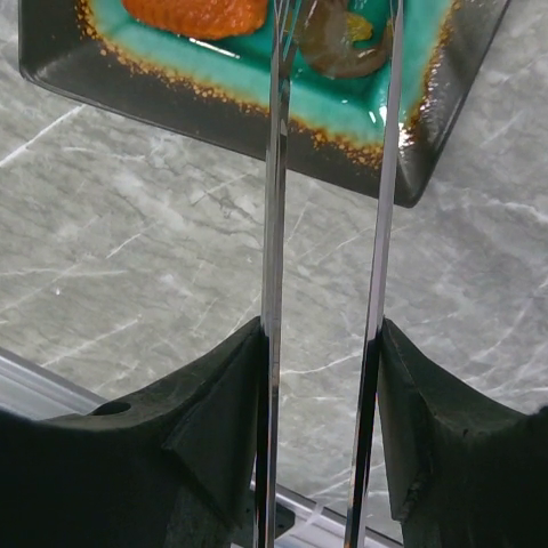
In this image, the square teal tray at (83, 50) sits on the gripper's left.
